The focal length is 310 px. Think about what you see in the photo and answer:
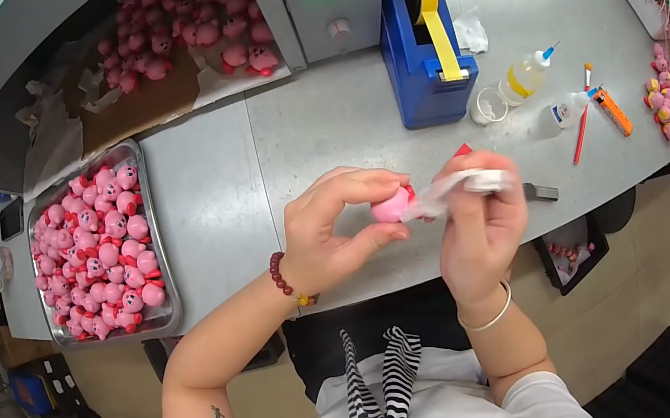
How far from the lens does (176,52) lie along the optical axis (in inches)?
12.75

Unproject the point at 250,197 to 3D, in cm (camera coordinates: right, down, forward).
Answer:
(-9.2, -1.2, 32.5)

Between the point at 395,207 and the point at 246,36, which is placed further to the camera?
the point at 246,36

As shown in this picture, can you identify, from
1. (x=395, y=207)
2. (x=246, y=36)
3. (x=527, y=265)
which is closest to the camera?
(x=395, y=207)

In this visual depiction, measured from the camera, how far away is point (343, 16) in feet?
0.83

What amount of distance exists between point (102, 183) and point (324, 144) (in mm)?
296

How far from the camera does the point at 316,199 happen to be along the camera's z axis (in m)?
0.20

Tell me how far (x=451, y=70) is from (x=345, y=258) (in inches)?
6.72

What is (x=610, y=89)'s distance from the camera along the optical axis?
286 mm

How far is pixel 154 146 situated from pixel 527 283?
1225 millimetres

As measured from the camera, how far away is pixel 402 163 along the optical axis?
314mm

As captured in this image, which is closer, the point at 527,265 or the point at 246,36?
the point at 246,36

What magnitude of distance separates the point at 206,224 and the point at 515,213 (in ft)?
1.00

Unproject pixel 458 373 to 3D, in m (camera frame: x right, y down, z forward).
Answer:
(0.180, 0.246, 0.378)

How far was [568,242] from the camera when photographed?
957 millimetres

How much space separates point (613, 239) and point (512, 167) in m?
1.24

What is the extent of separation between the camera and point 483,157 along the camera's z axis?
17.4 centimetres

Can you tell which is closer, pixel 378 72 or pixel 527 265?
pixel 378 72

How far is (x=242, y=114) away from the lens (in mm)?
337

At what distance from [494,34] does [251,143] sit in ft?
1.12

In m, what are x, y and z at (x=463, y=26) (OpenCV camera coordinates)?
(0.166, -0.231, 0.314)

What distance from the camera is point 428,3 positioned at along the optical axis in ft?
0.71

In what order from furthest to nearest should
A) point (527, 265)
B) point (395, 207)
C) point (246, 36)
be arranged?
1. point (527, 265)
2. point (246, 36)
3. point (395, 207)
